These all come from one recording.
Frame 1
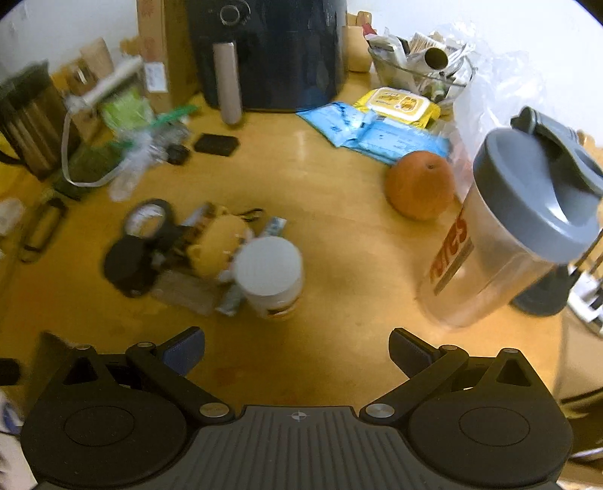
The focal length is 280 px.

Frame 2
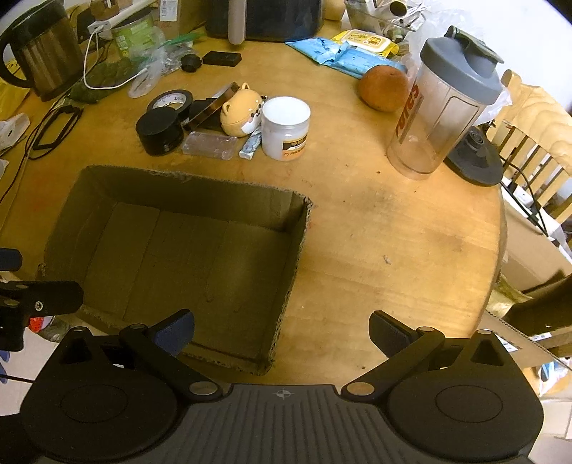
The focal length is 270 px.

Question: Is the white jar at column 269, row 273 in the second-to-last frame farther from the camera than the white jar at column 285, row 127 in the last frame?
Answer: no

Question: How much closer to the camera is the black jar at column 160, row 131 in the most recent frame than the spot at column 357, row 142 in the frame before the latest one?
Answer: 76 millimetres

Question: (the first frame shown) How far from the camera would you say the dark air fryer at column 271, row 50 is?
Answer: around 325 millimetres

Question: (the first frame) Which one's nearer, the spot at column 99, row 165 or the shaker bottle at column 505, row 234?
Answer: the shaker bottle at column 505, row 234

